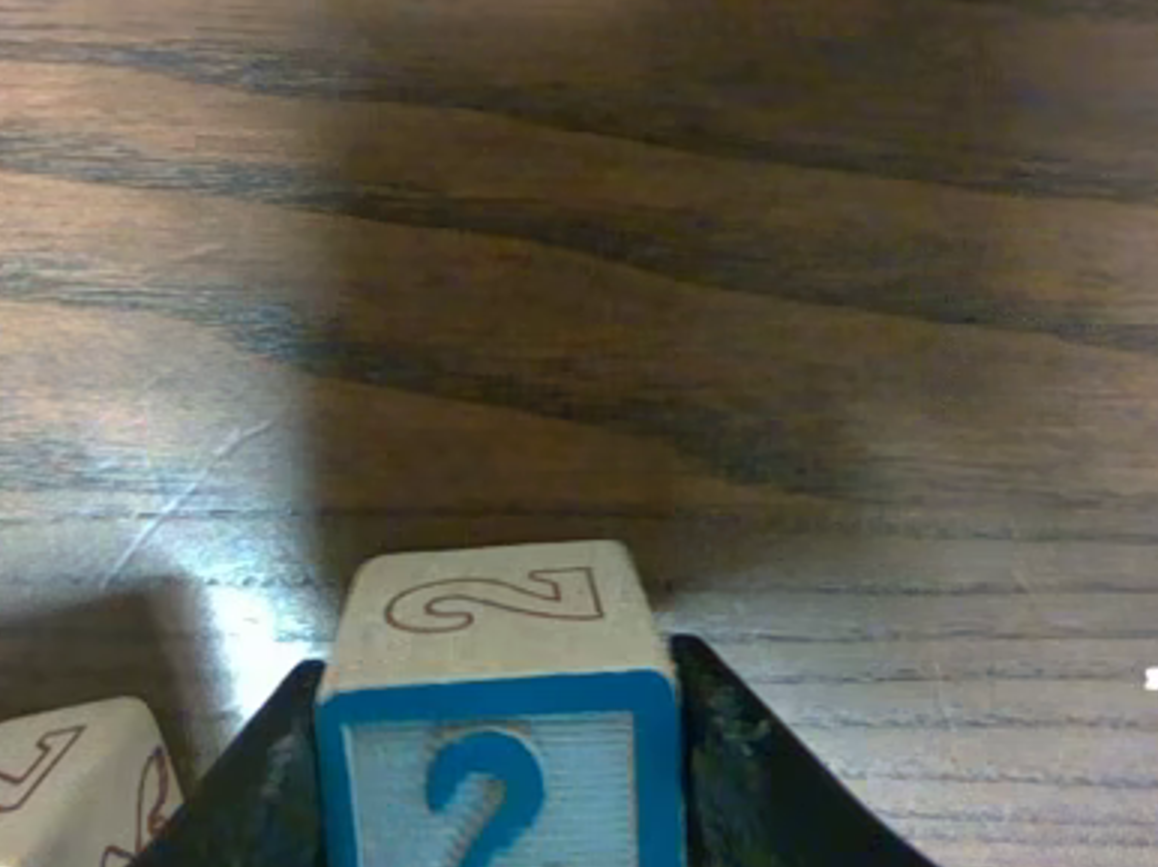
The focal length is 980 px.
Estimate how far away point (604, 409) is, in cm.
10.4
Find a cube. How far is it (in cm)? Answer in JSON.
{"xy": [499, 742], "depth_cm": 8.0}
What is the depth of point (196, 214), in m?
0.102
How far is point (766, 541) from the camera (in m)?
0.106
